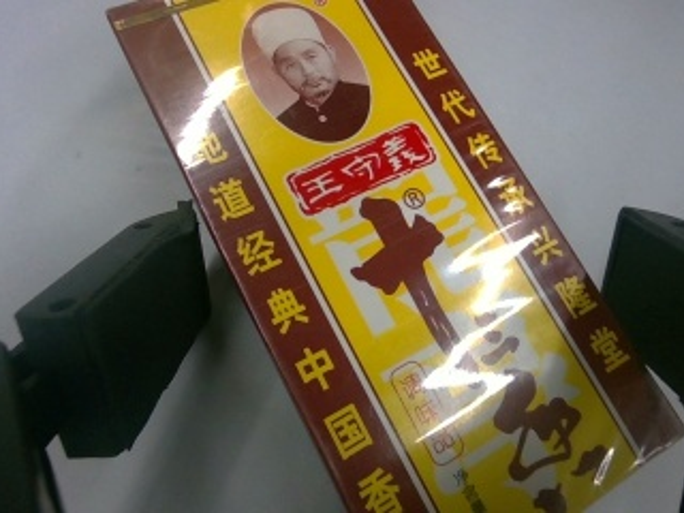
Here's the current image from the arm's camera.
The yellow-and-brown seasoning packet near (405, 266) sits 8.2 centimetres from the camera.
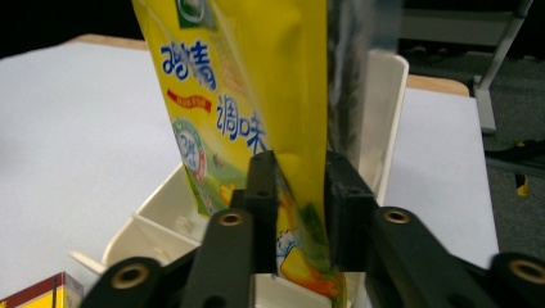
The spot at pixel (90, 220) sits 24.4 centimetres from the camera.
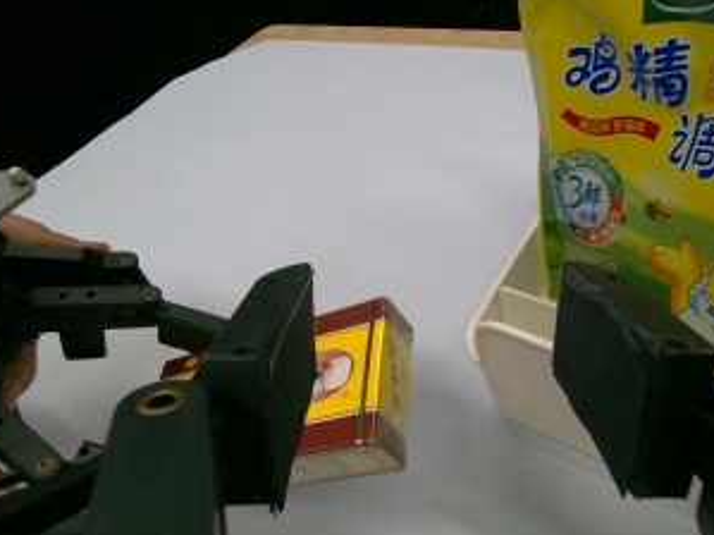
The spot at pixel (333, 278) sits 34.8 centimetres from the camera.
